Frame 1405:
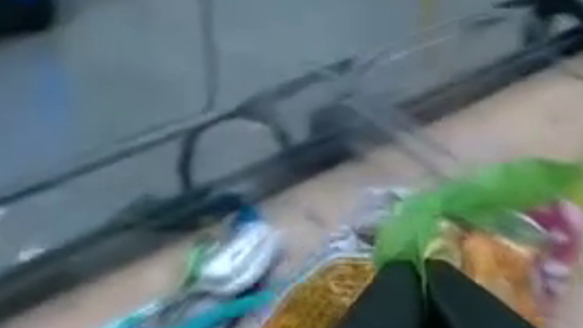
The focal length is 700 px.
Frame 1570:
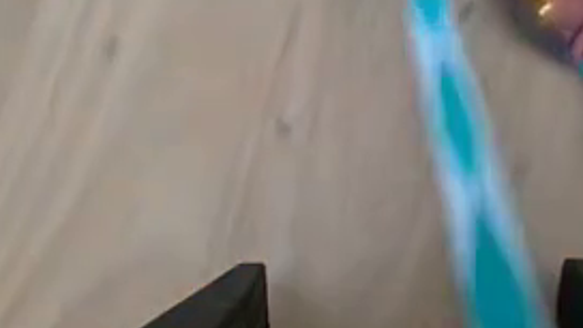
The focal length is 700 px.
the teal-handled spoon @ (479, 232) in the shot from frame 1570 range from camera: 0.11 metres
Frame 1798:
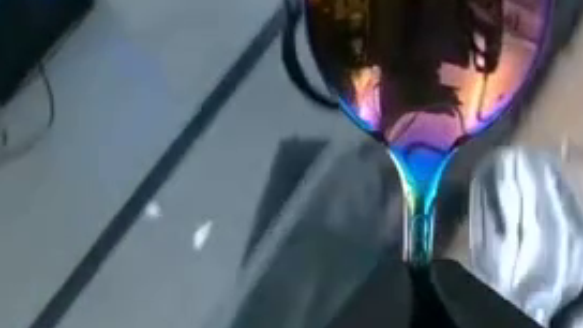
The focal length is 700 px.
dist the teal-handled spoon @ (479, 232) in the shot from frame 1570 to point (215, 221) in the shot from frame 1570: 0.05 metres
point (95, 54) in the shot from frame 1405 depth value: 2.29 metres
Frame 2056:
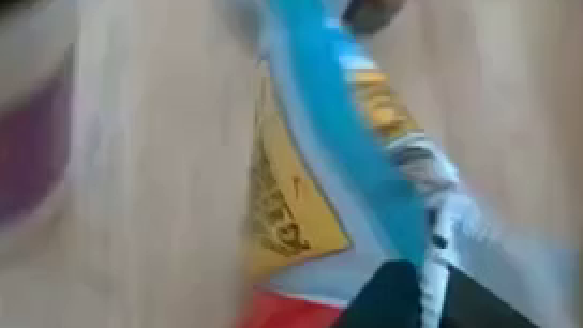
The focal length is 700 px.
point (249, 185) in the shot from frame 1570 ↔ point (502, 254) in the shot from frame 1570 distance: 0.05 metres
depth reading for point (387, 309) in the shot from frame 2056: 0.09 metres
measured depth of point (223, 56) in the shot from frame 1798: 1.81 metres
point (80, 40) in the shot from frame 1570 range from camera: 0.14 metres
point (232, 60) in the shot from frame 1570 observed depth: 0.13 metres
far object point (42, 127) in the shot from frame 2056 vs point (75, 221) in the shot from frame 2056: Point (75, 221) in the shot from frame 2056
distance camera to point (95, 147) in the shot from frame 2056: 0.19 metres
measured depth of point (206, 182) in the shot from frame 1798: 1.60 metres
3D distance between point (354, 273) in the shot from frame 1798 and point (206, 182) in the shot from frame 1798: 1.36 metres
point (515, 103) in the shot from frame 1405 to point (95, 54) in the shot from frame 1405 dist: 1.91 metres
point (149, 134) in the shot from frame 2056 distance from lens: 0.19 metres
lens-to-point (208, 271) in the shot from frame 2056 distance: 0.18 metres
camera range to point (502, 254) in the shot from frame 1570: 0.11 metres
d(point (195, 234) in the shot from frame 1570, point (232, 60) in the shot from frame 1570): 0.03 metres
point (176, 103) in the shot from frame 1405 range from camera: 2.09 metres
